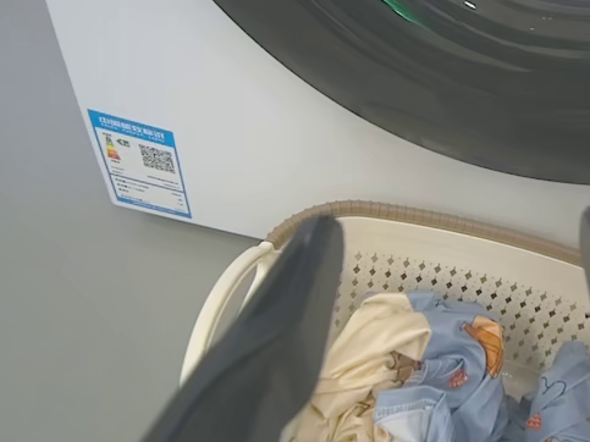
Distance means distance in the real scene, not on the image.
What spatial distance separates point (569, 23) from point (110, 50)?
29.4 cm

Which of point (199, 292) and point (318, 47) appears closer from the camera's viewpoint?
point (318, 47)

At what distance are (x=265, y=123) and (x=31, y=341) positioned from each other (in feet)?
0.787

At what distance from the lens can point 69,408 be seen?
49.4 centimetres

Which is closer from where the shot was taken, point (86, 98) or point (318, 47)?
point (318, 47)

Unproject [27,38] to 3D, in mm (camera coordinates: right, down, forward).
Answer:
(-286, -203, 742)

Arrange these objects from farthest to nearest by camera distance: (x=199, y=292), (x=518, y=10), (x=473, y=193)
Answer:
(x=199, y=292)
(x=473, y=193)
(x=518, y=10)

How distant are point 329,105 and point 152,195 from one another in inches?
7.96

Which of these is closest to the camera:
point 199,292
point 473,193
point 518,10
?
point 518,10

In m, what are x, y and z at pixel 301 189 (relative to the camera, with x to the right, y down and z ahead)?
(0.005, -0.023, 0.480)

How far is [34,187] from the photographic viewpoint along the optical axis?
615mm

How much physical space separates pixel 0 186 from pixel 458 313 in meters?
0.422

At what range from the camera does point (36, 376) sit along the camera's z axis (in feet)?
1.669

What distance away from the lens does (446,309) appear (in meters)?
0.418

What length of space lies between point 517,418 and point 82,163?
0.444 m

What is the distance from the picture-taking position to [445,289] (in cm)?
46.6

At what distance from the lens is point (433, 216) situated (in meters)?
0.440

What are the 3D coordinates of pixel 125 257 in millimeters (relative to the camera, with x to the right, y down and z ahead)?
(-133, 26, 569)

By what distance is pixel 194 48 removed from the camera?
401 mm

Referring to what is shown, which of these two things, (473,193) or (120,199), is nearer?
(473,193)

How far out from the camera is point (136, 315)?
0.536 metres

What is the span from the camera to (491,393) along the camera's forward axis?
393mm

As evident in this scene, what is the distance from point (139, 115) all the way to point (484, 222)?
257mm
